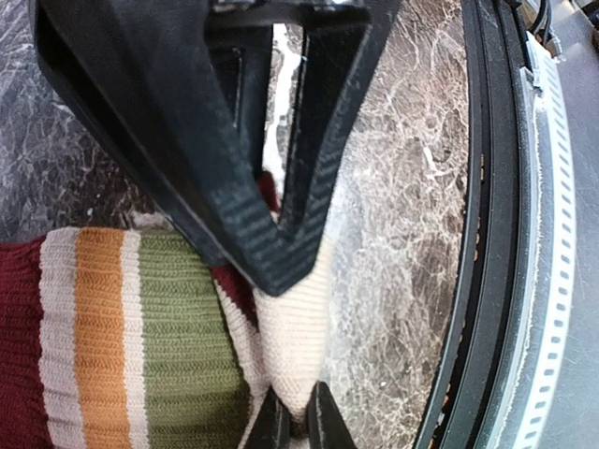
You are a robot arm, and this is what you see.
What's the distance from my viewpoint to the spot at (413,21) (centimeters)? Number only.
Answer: 15.1
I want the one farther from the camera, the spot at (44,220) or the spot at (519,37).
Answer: spot at (519,37)
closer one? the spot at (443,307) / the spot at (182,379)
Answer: spot at (182,379)
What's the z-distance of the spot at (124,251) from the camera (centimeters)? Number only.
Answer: 8.6
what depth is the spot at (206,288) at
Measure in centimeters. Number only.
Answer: 9.2
